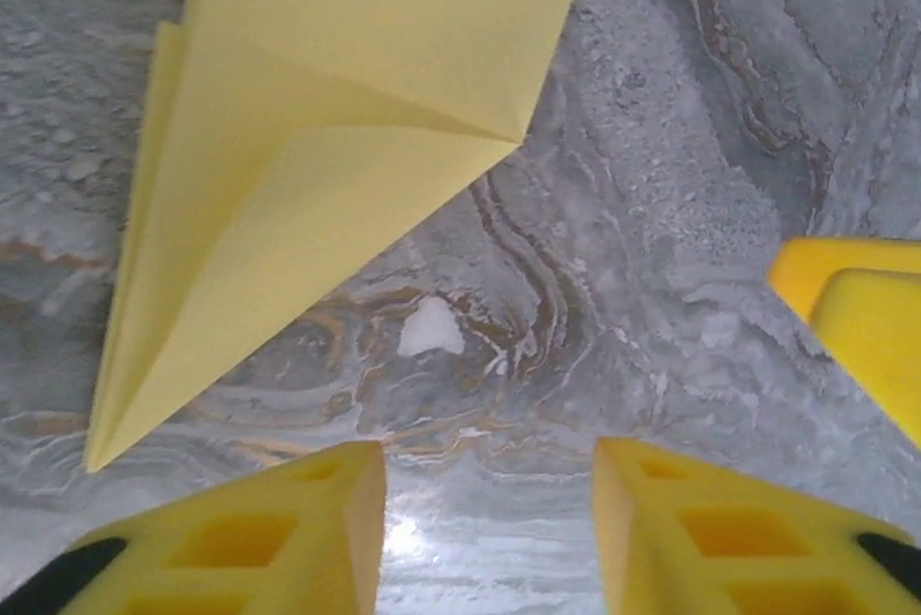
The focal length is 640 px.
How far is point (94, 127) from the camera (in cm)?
13.5
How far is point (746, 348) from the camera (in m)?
0.268
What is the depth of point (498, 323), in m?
0.198
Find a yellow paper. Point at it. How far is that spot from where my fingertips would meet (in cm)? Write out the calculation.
Where the fingertips would meet: at (485, 474), depth ≈ 9.3 cm
Yellow paper: at (355, 64), depth ≈ 15.9 cm
Forward = object depth − fingertip depth = 15.9 − 9.3 = 6.6 cm
Right of the fingertips ≈ -3.1 cm
Down from the fingertips ≈ -7.8 cm
Straight-line distance = √(forward² + right² + down²) = √(6.6² + (-3.1)² + (-7.8)²) = 10.7 cm
